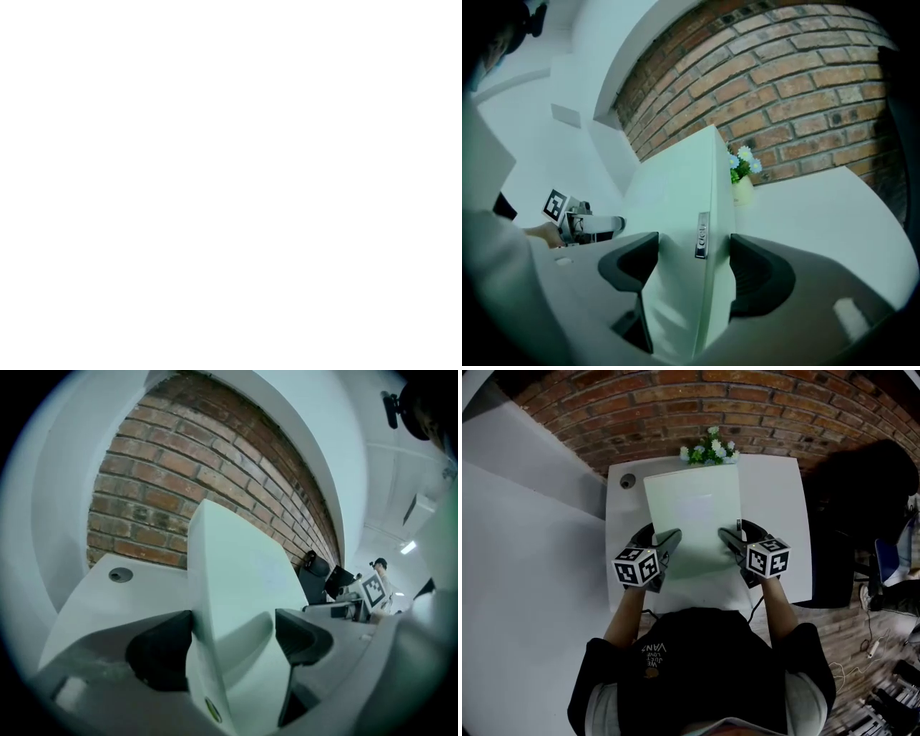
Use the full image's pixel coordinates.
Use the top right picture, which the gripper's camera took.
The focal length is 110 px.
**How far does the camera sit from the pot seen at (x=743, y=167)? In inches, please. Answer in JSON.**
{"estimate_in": 10.0}

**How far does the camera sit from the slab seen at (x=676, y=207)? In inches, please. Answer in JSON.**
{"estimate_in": 3.9}

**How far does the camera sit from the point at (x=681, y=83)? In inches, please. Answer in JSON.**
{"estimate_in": 11.8}

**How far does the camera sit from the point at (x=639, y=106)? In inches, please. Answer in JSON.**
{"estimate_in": 16.7}

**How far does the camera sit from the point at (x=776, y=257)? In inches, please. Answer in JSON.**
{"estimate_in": 1.6}

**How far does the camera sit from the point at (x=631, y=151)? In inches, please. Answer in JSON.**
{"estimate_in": 23.6}

